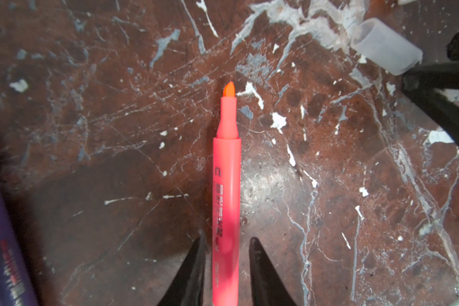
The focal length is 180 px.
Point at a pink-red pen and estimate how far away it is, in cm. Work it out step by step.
Pixel: (226, 194)
Endpoints: (212, 193), (240, 194)
Span in pixels = sqrt((240 - 212)**2 + (194 - 193)**2) = 28 px
Physical span ~ 1.5 cm
Distance from the camera = focal length * physical span / span in pixels = 180 * 1.5 / 28 = 9.6 cm
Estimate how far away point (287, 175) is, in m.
0.113
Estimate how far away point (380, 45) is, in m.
0.107
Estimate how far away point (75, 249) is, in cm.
9.4
